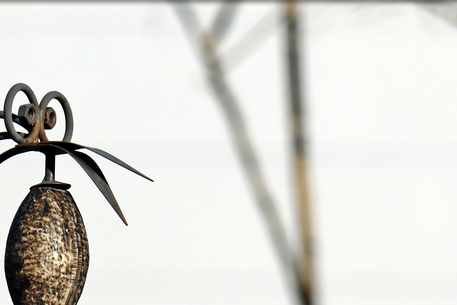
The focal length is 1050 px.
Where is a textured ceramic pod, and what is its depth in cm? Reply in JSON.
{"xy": [46, 257], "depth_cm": 89.4}
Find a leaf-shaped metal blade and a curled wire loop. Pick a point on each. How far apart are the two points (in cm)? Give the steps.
Leaf-shaped metal blade: pixel (101, 154), depth ≈ 93.0 cm
Curled wire loop: pixel (9, 114), depth ≈ 88.0 cm
Offset across the image ≈ 7.7 cm
Depth offset = 93.0 - 88.0 = 5.0 cm
Total distance = √(offset across the image² + depth offset²) = √(7.7² + 5.0²) = 9.2 cm
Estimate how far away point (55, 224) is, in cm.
90.1
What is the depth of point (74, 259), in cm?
90.9
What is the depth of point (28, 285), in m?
0.90
